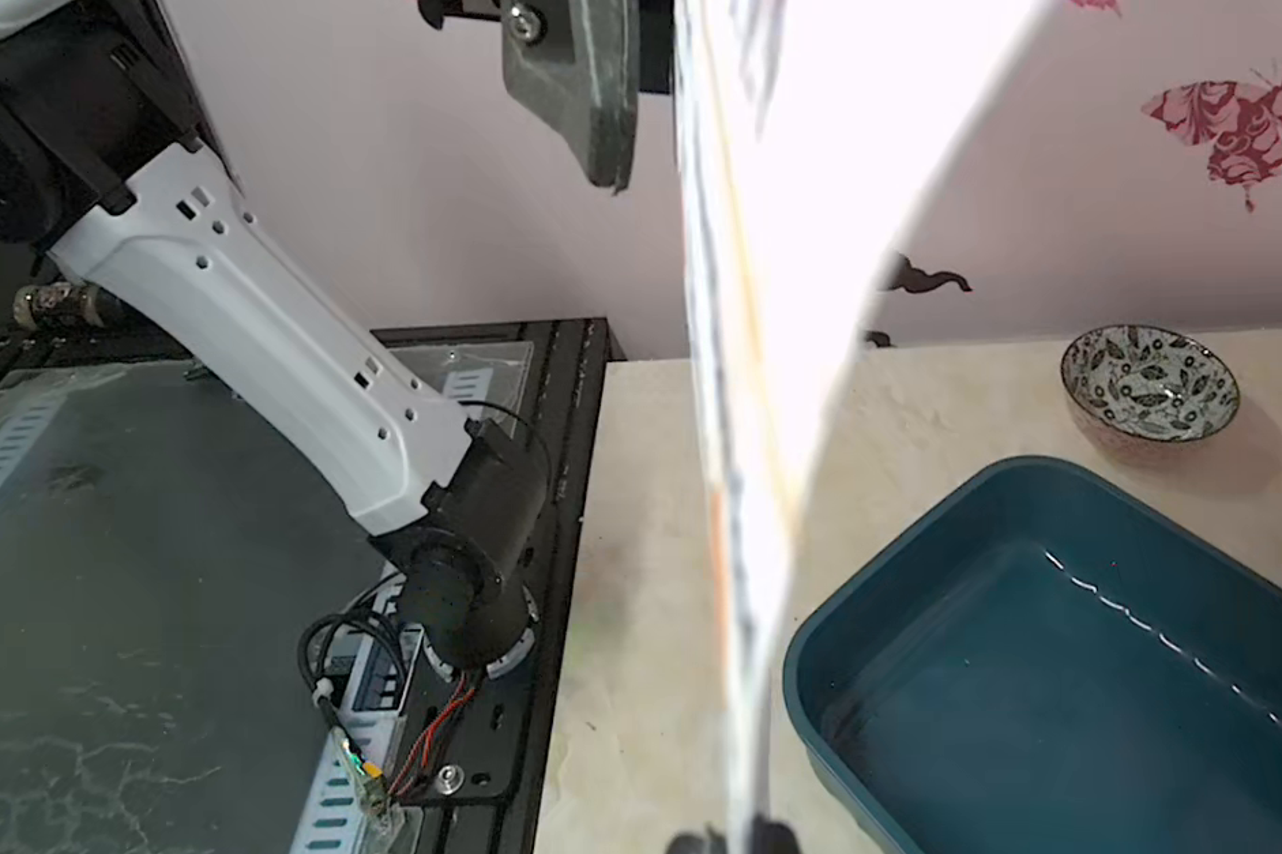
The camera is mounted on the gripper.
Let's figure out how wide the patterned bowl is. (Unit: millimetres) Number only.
79

